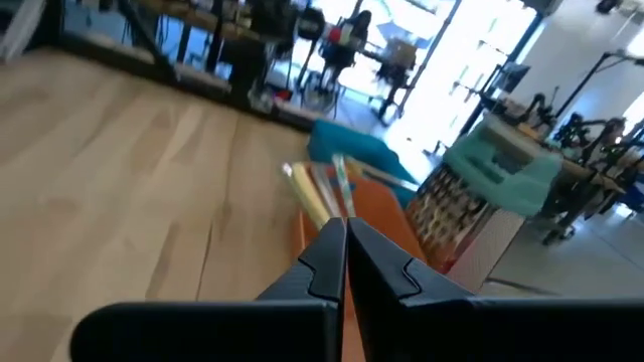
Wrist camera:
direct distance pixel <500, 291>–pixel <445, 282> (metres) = 2.59
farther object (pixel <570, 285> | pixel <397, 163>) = pixel <570, 285>
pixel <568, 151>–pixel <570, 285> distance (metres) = 1.24
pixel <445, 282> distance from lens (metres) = 0.07
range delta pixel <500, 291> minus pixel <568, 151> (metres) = -0.87
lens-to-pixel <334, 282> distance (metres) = 0.06
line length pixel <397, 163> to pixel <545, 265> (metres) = 2.90
